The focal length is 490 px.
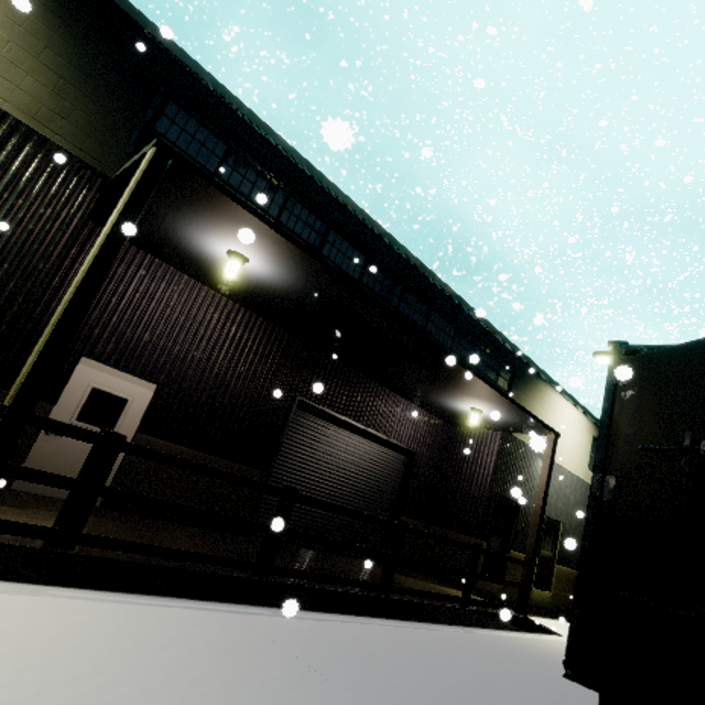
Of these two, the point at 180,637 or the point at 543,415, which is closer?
the point at 180,637

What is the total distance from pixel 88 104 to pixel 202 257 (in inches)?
115

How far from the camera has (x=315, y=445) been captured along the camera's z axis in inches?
529

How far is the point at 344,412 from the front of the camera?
13.7m

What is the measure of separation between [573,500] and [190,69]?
1878cm

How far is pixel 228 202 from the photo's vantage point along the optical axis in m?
7.35

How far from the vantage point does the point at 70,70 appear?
7801mm

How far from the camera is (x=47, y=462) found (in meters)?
9.41

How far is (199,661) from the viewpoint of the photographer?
4.21 m

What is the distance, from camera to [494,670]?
6.56 metres

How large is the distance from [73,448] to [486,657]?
808 cm

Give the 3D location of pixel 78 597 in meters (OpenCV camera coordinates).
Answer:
(-2.92, 2.65, 5.65)

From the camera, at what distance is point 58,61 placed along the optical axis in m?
7.70

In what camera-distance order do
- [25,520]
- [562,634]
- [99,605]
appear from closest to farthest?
[99,605] → [25,520] → [562,634]

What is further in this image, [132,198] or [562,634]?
[562,634]

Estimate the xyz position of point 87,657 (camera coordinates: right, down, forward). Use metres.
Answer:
(-1.87, 2.18, 3.74)

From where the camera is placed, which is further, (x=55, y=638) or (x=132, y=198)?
(x=132, y=198)

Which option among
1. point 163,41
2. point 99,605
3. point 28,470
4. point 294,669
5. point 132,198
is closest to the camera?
point 294,669

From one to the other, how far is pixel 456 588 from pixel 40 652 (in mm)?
12838

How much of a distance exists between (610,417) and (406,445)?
11.4m

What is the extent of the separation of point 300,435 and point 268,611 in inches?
237

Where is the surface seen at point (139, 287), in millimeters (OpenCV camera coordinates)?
(-4234, -1315, 10331)

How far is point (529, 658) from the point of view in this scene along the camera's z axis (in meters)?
8.02
